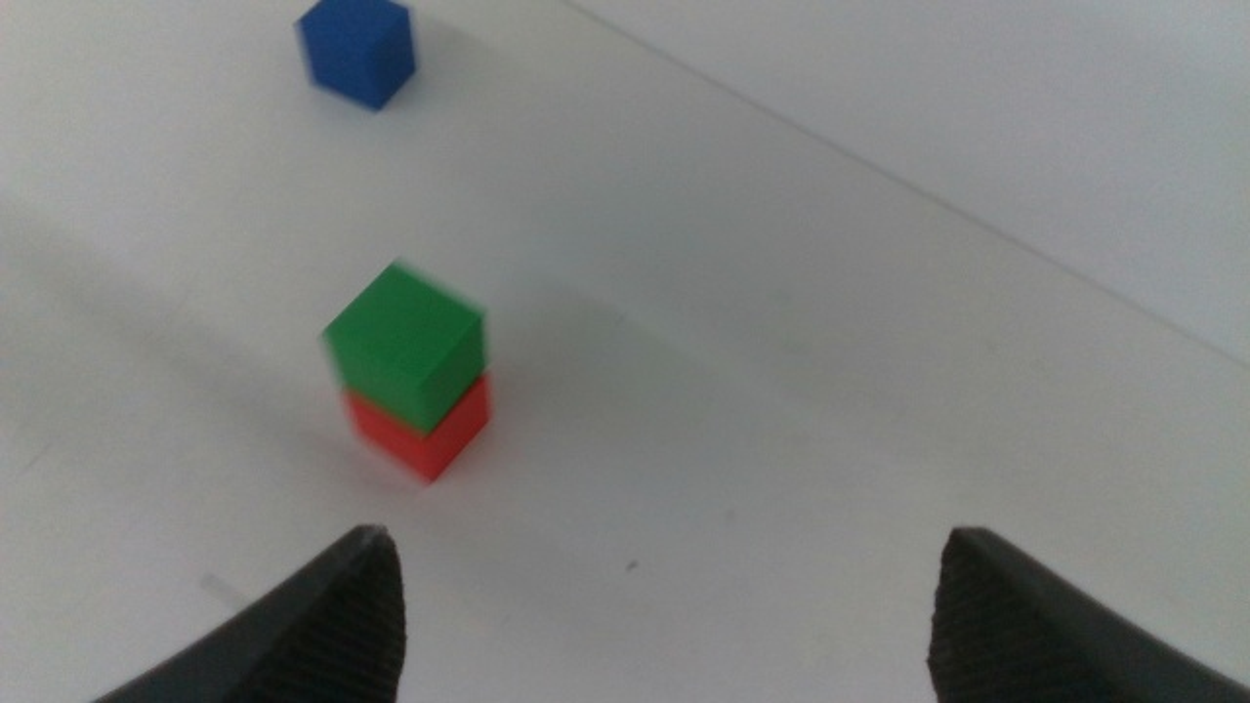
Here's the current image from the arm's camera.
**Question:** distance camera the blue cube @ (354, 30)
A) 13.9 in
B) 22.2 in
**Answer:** B

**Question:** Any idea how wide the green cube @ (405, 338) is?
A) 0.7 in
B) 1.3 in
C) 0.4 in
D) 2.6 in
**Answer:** D

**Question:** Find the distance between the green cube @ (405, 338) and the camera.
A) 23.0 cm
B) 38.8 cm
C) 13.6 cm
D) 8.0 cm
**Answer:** B

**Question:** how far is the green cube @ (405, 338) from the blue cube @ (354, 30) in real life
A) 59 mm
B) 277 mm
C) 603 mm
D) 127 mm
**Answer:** B

